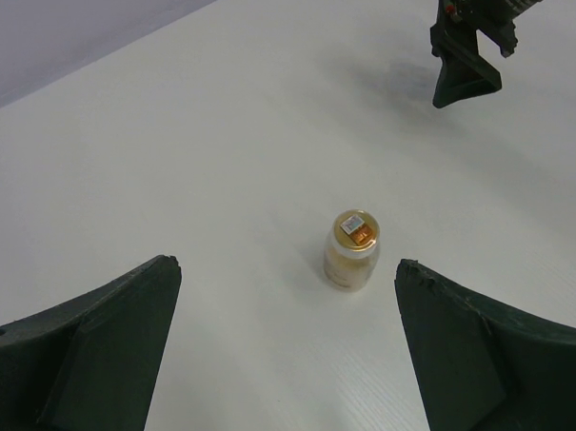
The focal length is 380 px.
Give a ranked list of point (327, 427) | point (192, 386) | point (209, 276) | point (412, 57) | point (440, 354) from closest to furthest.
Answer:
point (440, 354) → point (327, 427) → point (192, 386) → point (209, 276) → point (412, 57)

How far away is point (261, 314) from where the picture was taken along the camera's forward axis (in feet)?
1.22

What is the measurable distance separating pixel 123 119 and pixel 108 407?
48.3 cm

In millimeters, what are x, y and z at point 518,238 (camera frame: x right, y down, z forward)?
(246, 24, 391)

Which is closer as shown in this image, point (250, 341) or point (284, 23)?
point (250, 341)

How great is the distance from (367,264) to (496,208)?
192 millimetres

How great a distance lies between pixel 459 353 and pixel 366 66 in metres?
0.50

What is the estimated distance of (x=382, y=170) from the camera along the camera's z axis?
44.1cm

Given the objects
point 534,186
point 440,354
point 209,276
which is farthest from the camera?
point 534,186

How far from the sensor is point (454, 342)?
9.5 centimetres

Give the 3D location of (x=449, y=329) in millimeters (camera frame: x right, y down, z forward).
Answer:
(43, 31, 98)

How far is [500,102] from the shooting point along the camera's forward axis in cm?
48.0

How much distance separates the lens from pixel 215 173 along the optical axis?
0.45m

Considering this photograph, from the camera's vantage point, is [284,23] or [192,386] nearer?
[192,386]

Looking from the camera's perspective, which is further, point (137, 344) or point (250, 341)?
point (250, 341)

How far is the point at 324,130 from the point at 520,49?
31.6 cm

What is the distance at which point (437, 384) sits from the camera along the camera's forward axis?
0.11 metres

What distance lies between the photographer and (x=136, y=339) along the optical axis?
110mm

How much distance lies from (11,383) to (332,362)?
0.32 meters

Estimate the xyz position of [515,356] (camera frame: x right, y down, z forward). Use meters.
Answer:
(0.044, 0.027, 0.070)

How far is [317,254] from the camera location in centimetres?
39.7

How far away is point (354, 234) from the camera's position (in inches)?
11.91

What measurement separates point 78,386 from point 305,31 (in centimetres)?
58.6
